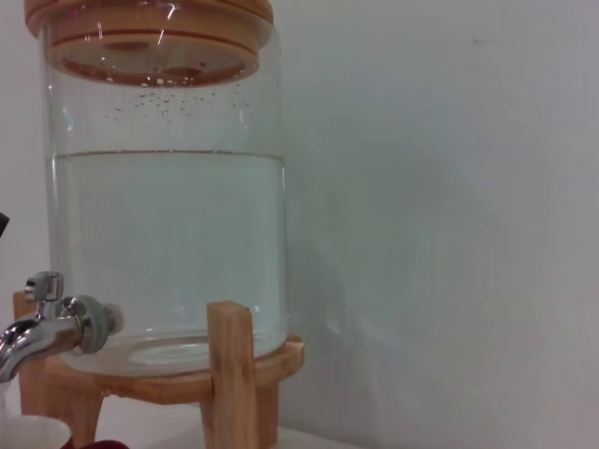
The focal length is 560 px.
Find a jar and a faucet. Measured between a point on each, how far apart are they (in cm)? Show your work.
Jar: at (163, 147), depth ≈ 31.4 cm
Faucet: at (63, 325), depth ≈ 30.0 cm
Gap across the image ≈ 10.7 cm
Depth gap = 31.4 − 30.0 = 1.4 cm
Total distance = √(gap across the image² + depth gap²) = √(10.7² + 1.4²) = 10.8 cm
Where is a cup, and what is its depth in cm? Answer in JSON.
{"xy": [21, 432], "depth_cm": 28.0}
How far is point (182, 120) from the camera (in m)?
0.316
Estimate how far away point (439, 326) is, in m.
0.429
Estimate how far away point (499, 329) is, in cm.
40.4
